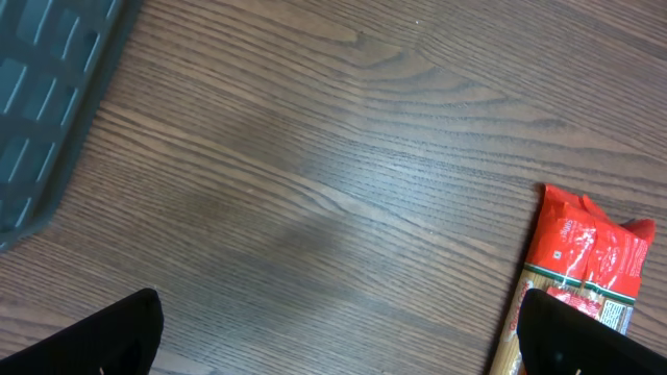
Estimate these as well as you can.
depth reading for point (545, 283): 252 millimeters.
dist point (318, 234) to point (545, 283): 175 millimeters.
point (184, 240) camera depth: 257 millimeters.
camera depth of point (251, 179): 260 millimeters.
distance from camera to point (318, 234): 264 millimeters.
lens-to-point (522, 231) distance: 276 millimeters.
